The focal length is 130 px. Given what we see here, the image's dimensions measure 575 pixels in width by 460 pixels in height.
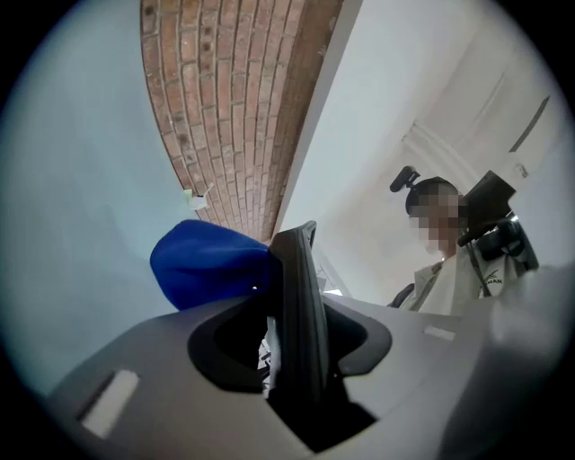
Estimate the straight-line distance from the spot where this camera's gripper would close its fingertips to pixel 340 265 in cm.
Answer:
270.0

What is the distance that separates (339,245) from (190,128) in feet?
8.48

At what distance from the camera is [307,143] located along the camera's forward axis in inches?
26.21

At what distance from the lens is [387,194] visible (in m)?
1.60

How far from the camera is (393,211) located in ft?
5.17

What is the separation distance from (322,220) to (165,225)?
1866mm

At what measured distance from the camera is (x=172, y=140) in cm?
39.3

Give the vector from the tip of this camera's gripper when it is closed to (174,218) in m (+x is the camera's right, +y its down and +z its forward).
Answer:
(-0.390, -0.086, 0.276)

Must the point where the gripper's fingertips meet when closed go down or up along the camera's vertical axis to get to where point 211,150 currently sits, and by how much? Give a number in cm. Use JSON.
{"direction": "up", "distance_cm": 41.7}

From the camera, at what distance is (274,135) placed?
647 mm

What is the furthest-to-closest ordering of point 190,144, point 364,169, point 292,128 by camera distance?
point 364,169 > point 292,128 > point 190,144

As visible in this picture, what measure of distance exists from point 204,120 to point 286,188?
2.363 ft

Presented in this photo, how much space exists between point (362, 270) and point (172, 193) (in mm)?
2668

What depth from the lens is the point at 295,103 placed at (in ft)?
1.75

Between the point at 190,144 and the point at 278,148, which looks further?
the point at 278,148

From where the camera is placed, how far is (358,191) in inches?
66.60

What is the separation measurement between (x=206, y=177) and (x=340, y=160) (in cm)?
91.1

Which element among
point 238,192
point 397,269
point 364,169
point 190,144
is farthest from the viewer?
point 397,269

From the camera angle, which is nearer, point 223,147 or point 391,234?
point 223,147

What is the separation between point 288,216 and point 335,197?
602 mm

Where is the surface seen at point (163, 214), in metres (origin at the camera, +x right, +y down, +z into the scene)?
(-0.348, -0.039, 0.303)

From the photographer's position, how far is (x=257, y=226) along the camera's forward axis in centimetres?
142.3

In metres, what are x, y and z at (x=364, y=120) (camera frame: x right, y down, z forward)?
(0.489, -0.678, 0.652)

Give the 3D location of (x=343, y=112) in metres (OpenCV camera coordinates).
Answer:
(0.296, -0.601, 0.547)

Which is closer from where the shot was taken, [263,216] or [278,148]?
[278,148]

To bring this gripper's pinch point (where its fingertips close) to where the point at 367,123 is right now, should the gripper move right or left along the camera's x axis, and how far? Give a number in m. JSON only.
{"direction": "right", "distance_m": 0.529}

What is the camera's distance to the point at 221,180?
0.71 m
